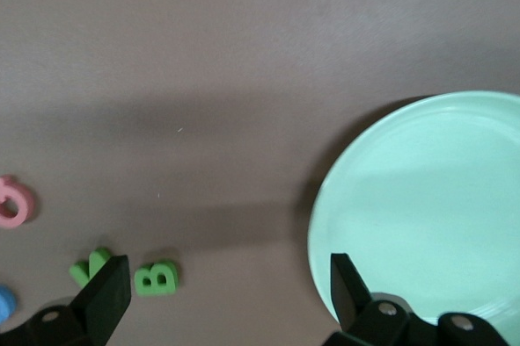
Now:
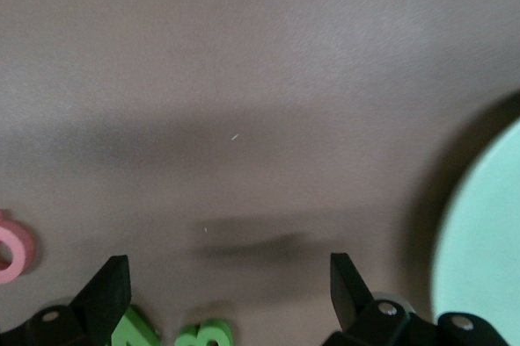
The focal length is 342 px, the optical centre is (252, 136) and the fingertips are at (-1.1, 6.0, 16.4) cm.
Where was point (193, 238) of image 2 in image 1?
[149, 201]
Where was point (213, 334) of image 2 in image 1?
[162, 269]
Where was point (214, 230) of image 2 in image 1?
[164, 196]
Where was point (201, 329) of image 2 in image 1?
[154, 266]
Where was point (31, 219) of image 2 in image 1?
[32, 183]
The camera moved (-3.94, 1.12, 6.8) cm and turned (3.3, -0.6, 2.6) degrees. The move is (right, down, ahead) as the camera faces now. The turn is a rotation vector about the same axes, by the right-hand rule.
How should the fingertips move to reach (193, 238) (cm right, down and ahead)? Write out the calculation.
Same point in image 1: (149, 201)
Lens distortion: small
With the camera's turn undone = (149, 201) rotated by (-3.3, 0.6, -2.6) degrees = (155, 226)
Disparity in x = 155 - 193 = -38 px
Pixels from centre = 155 - 252 = -97 px
Depth = (focal length * move right - pixels from centre * move ahead) / disparity = (342 * (-3.94) - (-97) * 6.8) / (-38) = (-1347.48 - (-659.6)) / (-38) = -687.88 / (-38) = 18.1 cm
Right of the camera = (x - centre x) * depth / focal length = (193 - 252) * 18.1 / 342 = -3.1 cm
Down from the camera = (y - centre y) * depth / focal length = (238 - 136) * 18.1 / 342 = 5.4 cm
Offset = (right, down, depth) - fingertips = (-3.1, 5.4, 18.1) - (-1.1, 6.0, 16.4) = (-2.0, -0.6, 1.7) cm
Is that point where the fingertips would close? no
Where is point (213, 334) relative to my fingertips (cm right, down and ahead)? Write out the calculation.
Same point in image 1: (162, 269)
Lens distortion: small
With the camera's turn undone = (162, 269) rotated by (-3.3, 0.6, -2.6) degrees = (170, 296)
Disparity in x = 170 - 213 = -43 px
Pixels from centre = 170 - 252 = -82 px
Depth = (focal length * move right - pixels from centre * move ahead) / disparity = (342 * (-3.94) - (-82) * 6.8) / (-43) = (-1347.48 - (-557.6)) / (-43) = -789.88 / (-43) = 18.4 cm
Right of the camera = (x - centre x) * depth / focal length = (213 - 252) * 18.4 / 342 = -2.1 cm
Down from the camera = (y - centre y) * depth / focal length = (334 - 136) * 18.4 / 342 = 10.7 cm
Offset = (right, down, depth) - fingertips = (-2.1, 10.7, 18.4) - (-1.1, 6.0, 16.4) = (-1.0, 4.7, 2.0) cm
Is that point where the fingertips would close? no
